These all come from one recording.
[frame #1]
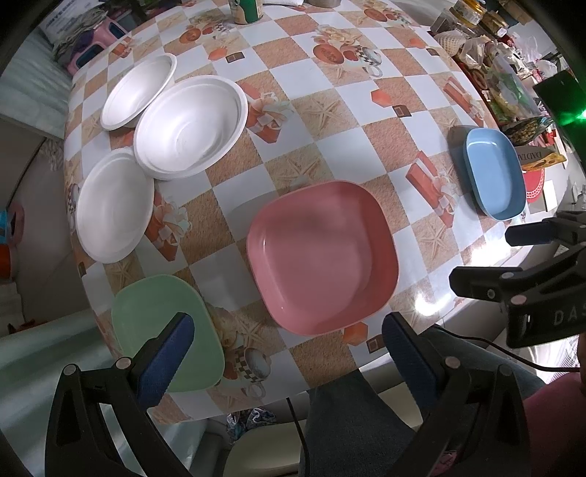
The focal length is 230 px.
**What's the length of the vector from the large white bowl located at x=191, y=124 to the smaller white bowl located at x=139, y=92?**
147 mm

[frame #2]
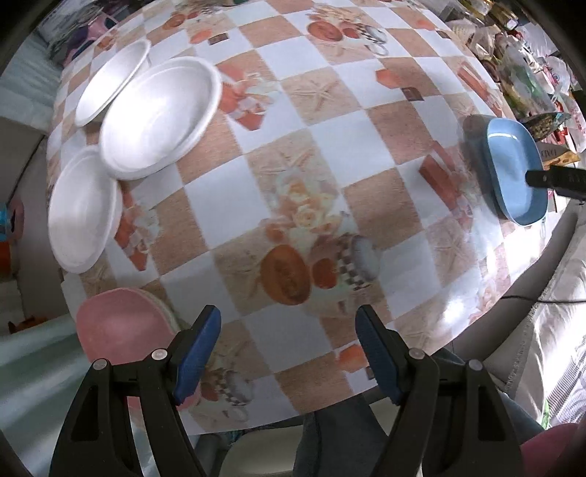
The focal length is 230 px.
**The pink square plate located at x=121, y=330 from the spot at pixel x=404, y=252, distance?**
286 mm

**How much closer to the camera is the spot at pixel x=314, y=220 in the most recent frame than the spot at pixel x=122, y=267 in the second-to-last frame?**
59 mm

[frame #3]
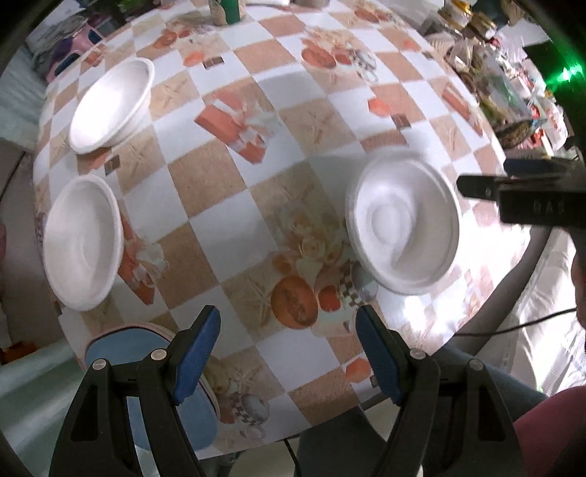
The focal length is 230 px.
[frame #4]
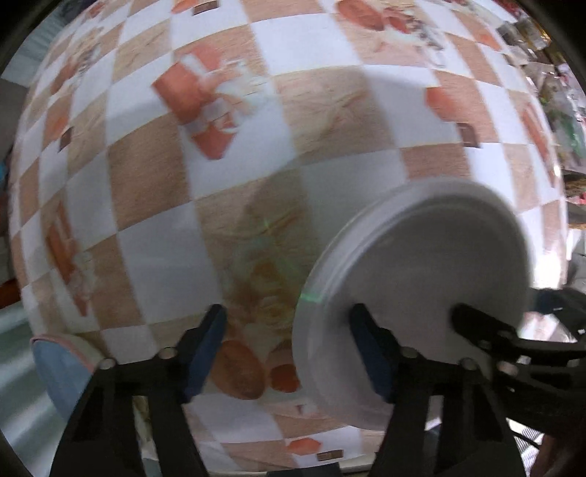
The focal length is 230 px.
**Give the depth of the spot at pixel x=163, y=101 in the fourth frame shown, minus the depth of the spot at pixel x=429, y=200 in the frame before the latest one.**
-95 mm

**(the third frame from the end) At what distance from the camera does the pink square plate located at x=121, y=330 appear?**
177 mm

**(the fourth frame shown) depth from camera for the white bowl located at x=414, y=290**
115 mm

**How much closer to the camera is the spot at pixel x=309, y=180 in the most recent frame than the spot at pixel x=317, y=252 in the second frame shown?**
57 mm

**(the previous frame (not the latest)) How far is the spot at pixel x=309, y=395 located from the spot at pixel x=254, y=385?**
58 mm

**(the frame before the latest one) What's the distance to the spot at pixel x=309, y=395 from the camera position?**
200 mm

